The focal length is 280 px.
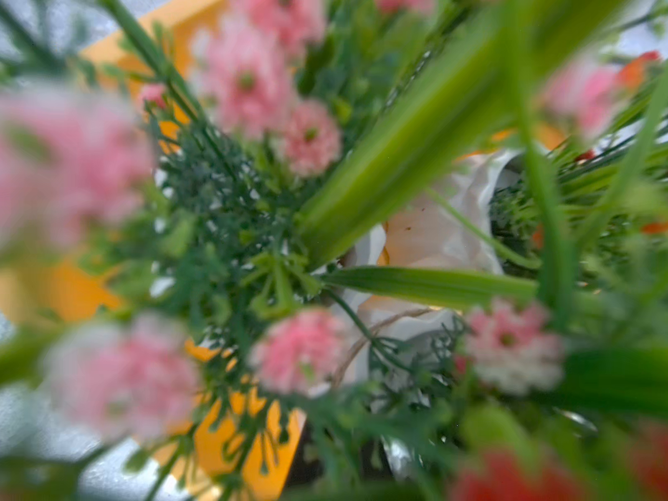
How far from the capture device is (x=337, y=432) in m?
0.078

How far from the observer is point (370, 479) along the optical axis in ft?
0.200

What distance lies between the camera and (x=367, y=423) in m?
0.081

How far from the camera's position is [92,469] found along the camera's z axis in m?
0.155

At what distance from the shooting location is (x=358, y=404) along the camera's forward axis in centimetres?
8.6
